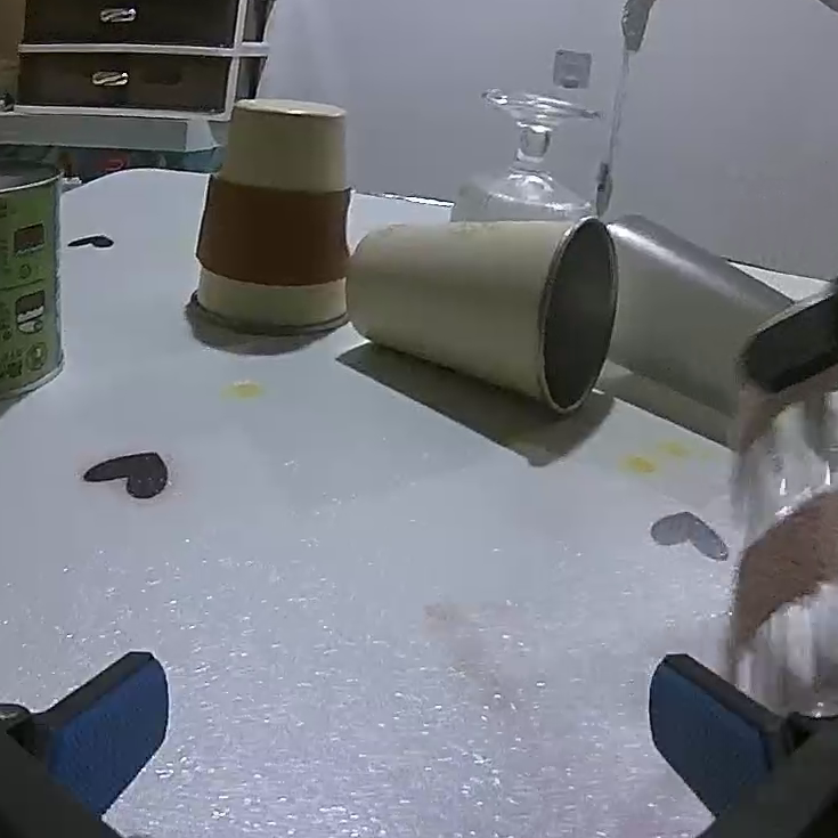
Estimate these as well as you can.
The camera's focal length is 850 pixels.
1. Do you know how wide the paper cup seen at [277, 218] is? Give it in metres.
0.069 metres
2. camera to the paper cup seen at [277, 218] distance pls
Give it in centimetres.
37.2 centimetres
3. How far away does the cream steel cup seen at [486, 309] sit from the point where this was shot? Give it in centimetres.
32.4 centimetres
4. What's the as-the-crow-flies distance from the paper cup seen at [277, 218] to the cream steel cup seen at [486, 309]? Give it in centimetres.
11.4 centimetres
